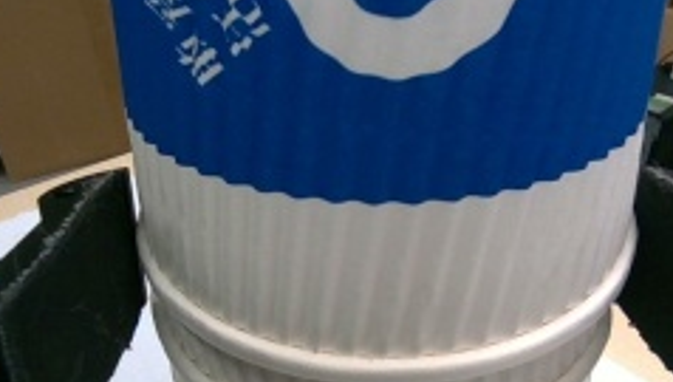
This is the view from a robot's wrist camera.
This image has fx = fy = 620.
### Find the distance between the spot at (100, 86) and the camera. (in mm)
1929

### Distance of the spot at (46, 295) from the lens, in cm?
7.3

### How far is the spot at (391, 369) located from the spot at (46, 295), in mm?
42

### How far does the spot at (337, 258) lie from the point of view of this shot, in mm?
61

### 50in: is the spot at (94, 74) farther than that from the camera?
yes

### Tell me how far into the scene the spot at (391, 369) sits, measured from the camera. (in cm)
6.5

